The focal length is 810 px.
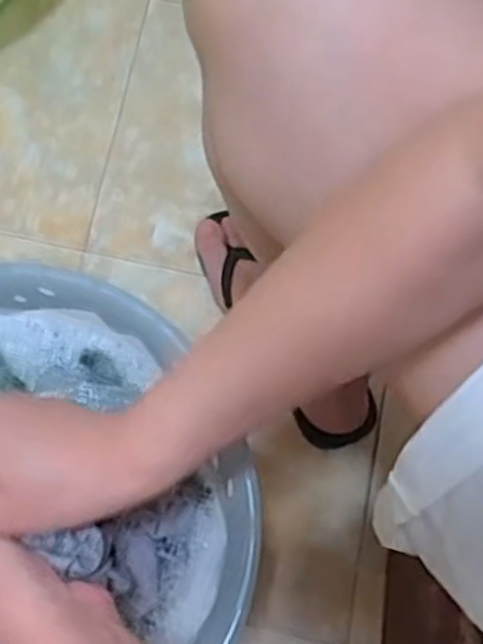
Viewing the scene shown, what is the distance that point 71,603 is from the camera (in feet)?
1.123

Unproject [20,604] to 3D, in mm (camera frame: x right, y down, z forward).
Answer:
(-94, 120, 332)

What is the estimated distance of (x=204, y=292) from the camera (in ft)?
2.377

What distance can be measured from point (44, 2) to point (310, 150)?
0.533 m

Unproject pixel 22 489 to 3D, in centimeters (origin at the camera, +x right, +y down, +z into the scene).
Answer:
(-9.8, 7.5, 35.3)

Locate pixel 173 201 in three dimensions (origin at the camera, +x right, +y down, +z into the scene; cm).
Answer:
(-6.4, -11.0, 74.8)

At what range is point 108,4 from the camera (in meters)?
0.797

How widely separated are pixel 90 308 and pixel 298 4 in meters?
0.222

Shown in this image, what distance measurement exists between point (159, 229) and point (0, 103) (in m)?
0.192

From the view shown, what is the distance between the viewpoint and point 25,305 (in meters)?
0.489

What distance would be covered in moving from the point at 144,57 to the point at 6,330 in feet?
1.234

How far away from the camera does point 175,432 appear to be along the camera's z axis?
0.350 metres

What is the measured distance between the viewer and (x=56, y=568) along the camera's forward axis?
363mm

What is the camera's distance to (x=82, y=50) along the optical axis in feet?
2.544

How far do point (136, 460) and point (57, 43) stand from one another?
1.778ft

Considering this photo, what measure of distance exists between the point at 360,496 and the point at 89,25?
504mm

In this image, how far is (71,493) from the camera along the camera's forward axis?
1.165 ft

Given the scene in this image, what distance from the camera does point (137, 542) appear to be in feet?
1.516
